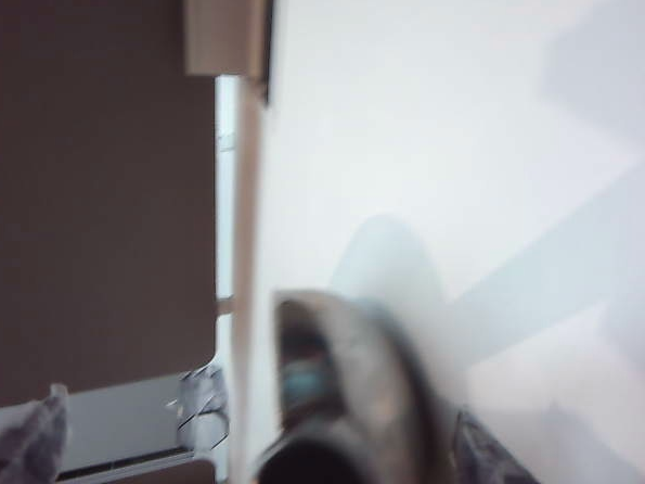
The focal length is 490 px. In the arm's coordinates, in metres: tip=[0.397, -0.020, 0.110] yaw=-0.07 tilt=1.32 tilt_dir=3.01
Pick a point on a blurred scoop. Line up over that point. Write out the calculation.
Blurred scoop: pixel (348, 386)
Going straight down, the gripper lands at: (608, 351)
Error right in the image ≈ -0.050 m
Error up in the image ≈ -0.053 m
Image right, in the arm's axes = (cos(yaw), sin(yaw)) = (cos(-0.07), sin(-0.07)) = (0.998, -0.070)
Image up, in the arm's axes = (-sin(yaw), cos(yaw)) = (0.070, 0.998)
Move = error right × image right + error up × image up = -0.050 × (0.998, -0.070) + (-0.053) × (0.070, 0.998) = (-0.054, -0.049) m
New position = tip + move = (0.397, -0.020) + (-0.054, -0.049) = (0.343, -0.069) m
Length of the move = √((-0.054)² + (-0.049)²) = 0.073 m
Lined up to begin with (within 0.02 m)? 0.073 ≥ 0.02, so no
